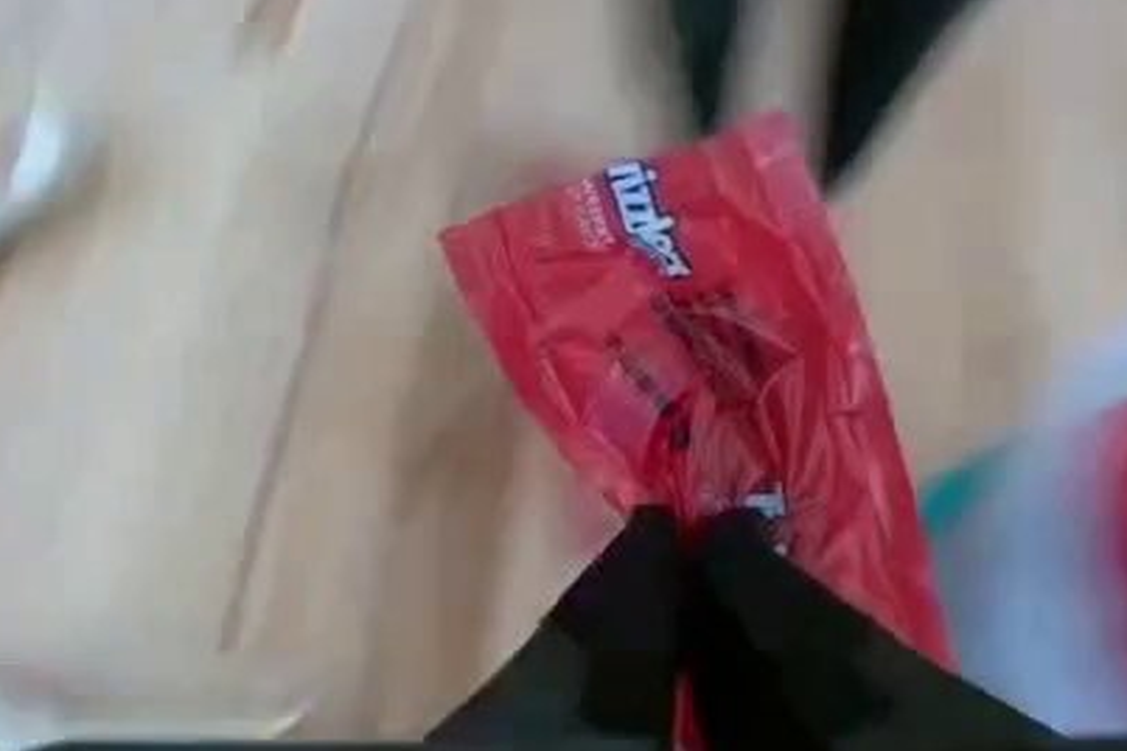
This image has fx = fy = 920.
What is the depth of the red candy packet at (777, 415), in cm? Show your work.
Real span ≈ 3.8 cm
Edges: (592, 483), (879, 378)
Span in pixels = √((879 - 592)² + (483 - 378)²) = 306 px
Depth = focal length × real span / span in pixels = 920 × 3.8 / 306 = 11.4 cm
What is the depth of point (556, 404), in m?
0.114
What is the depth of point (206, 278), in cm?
22.6
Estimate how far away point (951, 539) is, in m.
0.233
